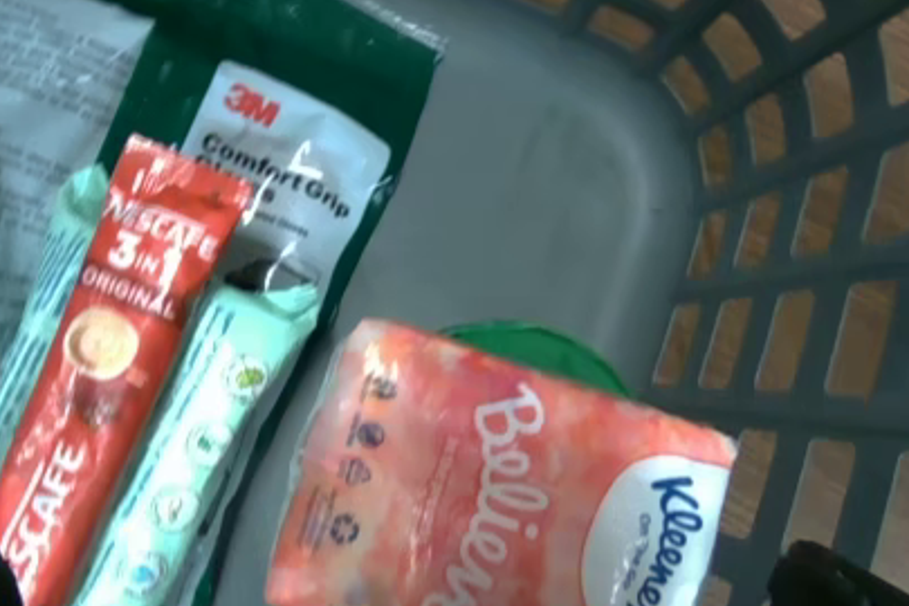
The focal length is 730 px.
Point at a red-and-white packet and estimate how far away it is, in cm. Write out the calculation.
Pixel: (176, 200)
Edge pixels: (26, 412), (129, 455)
Size in pixels = √((129 - 26)² + (455 - 412)²) = 112 px
Actual size ≈ 2.6 cm
Depth = focal length · actual size / size in pixels = 730 · 2.6 / 112 = 16.9 cm
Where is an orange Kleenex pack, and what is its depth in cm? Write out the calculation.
Pixel: (499, 530)
Edge pixels: (302, 454), (699, 589)
Size in pixels = √((699 - 302)² + (589 - 454)²) = 419 px
Actual size ≈ 7.3 cm
Depth = focal length · actual size / size in pixels = 730 · 7.3 / 419 = 12.7 cm
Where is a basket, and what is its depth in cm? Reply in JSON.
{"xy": [862, 63], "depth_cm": 17.0}
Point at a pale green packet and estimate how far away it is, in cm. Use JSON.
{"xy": [254, 326], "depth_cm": 19.2}
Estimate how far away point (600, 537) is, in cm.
12.2
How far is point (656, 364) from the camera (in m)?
0.229
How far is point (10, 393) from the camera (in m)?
0.179
